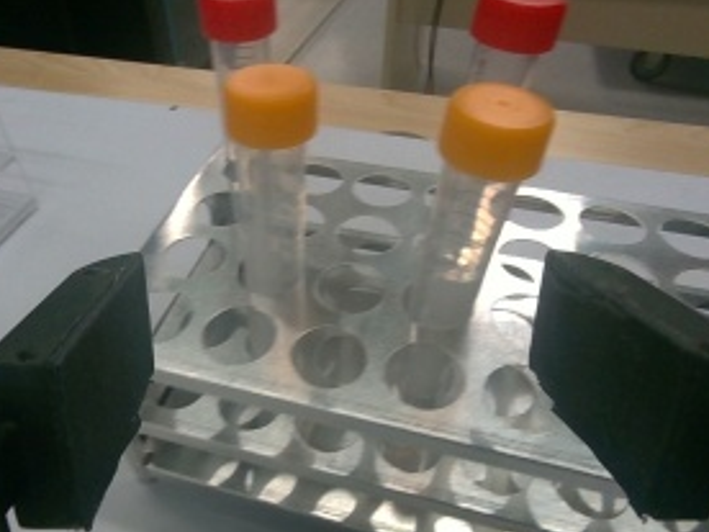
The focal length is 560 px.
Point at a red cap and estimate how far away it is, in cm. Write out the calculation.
Pixel: (520, 11)
Edges: (473, 19), (561, 19)
Size in the image = 561 − 473 = 88 px
Physical size ≈ 2.0 cm
Depth = focal length × physical size / size in the image = 560 × 2.0 / 88 = 12.7 cm
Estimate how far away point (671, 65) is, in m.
1.954
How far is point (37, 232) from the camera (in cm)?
29.0
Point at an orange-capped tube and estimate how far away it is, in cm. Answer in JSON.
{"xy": [497, 122], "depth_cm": 10.4}
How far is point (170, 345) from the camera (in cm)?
14.0
